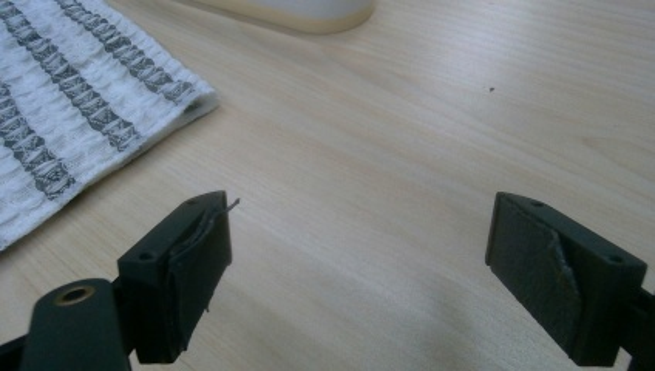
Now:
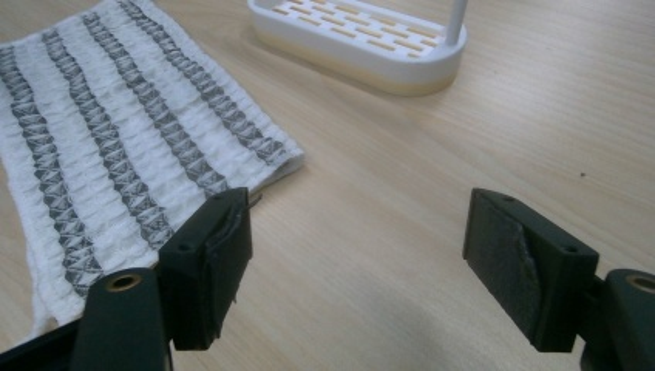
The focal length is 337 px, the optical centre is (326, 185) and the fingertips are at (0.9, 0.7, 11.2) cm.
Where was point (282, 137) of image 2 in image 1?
[193, 79]
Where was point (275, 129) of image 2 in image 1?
[187, 73]
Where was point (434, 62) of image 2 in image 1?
out of view
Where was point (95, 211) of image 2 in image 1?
out of view
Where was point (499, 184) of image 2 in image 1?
[416, 106]
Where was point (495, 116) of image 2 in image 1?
[411, 45]
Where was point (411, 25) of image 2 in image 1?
out of view
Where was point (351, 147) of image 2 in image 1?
[267, 85]
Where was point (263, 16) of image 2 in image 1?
out of view
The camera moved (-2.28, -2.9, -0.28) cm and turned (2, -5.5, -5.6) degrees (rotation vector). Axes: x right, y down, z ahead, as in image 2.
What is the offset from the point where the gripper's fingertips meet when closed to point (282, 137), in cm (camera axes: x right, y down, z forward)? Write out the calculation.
In image 1: (193, 79)
Lens distortion: small
With the camera's turn undone = (193, 79) rotated by (-2, 5.5, 5.6) degrees = (240, 84)
Shift in y = 84 − 137 = -53 px
Pixels from centre = 84 − 185 = -101 px
Depth = (focal length × move down − pixels from centre × move ahead) / shift = (337 × (-2.9) − (-101) × (-0.28)) / (-53) = (-977.3 − 28.28) / (-53) = -1005.58 / (-53) = 19.0 cm
Right of the camera = (x − centre x) × depth / focal length = (282 − 326) × 19.0 / 337 = -2.5 cm
Down from the camera = (y − centre y) × depth / focal length = (137 − 185) × 19.0 / 337 = -2.7 cm
Offset = (right, down, depth) − fingertips = (-2.5, -2.7, 19.0) − (0.9, 0.7, 11.2) = (-3.4, -3.4, 7.8) cm
If I closed now, would that point be between the fingertips? no
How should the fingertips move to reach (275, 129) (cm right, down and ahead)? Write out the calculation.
In image 1: (187, 73)
Lens distortion: small
With the camera's turn undone = (187, 73) rotated by (-2, 5.5, 5.6) degrees = (235, 78)
Shift in y = 78 − 129 = -51 px
Pixels from centre = 78 − 185 = -107 px
Depth = (focal length × move down − pixels from centre × move ahead) / shift = (337 × (-2.9) − (-107) × (-0.28)) / (-51) = (-977.3 − 29.96) / (-51) = -1007.26 / (-51) = 19.8 cm
Right of the camera = (x − centre x) × depth / focal length = (275 − 326) × 19.8 / 337 = -3.0 cm
Down from the camera = (y − centre y) × depth / focal length = (129 − 185) × 19.8 / 337 = -3.3 cm
Offset = (right, down, depth) − fingertips = (-3.0, -3.3, 19.8) − (0.9, 0.7, 11.2) = (-3.9, -4.0, 8.6) cm
If I closed now, would that point be between the fingertips? no
